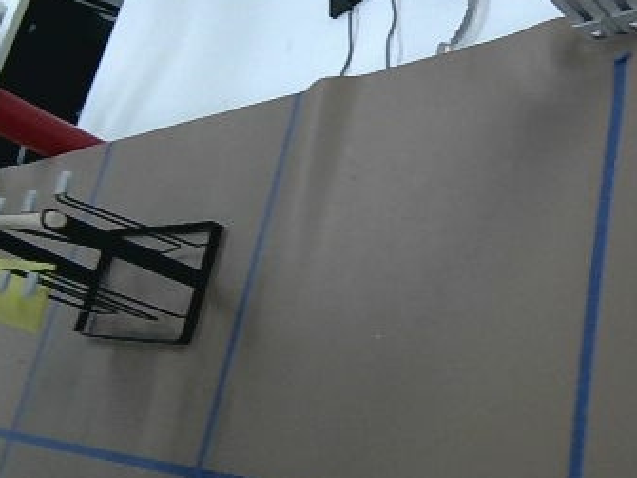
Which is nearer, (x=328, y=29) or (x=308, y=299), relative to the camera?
(x=308, y=299)

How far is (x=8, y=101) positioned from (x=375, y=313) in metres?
0.804

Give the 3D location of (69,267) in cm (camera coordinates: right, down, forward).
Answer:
(-27.3, 3.1, 101.9)

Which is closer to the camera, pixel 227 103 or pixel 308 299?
pixel 308 299

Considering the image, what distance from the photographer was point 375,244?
783 millimetres

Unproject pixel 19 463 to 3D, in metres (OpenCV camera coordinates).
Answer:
(-0.344, 0.261, 1.084)

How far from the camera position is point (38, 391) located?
113.0 centimetres

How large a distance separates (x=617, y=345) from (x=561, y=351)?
0.038m

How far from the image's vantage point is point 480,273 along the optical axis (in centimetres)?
68.5

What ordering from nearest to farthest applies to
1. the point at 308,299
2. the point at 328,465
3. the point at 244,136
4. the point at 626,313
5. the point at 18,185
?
the point at 626,313
the point at 328,465
the point at 308,299
the point at 244,136
the point at 18,185

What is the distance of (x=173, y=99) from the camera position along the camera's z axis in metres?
1.427

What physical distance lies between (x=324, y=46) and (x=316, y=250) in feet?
1.260

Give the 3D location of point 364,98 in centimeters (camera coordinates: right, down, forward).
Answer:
(4.6, -14.2, 88.3)

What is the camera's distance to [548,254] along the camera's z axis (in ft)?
2.107

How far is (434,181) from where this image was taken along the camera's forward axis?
75.9 cm

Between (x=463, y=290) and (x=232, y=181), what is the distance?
0.376m

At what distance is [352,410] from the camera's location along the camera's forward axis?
73.2 centimetres

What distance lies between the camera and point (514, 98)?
724mm

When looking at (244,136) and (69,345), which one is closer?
(244,136)

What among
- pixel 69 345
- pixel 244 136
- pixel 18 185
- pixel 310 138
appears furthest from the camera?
pixel 18 185

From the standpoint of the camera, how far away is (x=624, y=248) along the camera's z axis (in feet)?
1.996

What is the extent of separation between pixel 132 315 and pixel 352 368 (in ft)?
1.080

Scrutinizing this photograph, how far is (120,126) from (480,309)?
102.9cm
